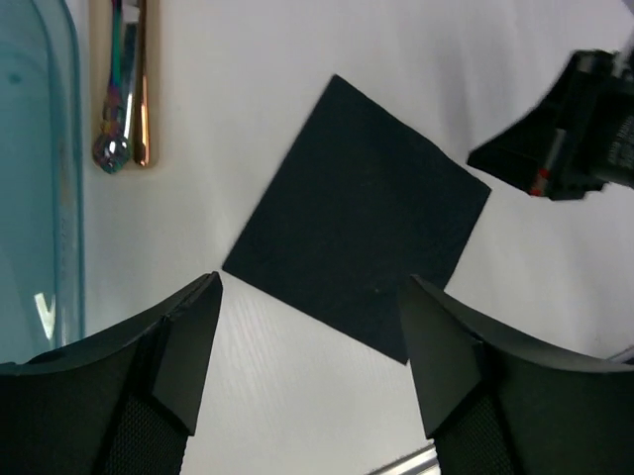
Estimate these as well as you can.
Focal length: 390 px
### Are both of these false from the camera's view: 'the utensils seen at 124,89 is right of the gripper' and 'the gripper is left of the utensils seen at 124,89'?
Yes

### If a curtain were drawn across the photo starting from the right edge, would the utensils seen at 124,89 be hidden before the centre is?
No

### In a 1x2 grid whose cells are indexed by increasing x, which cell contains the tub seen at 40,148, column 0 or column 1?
Column 0

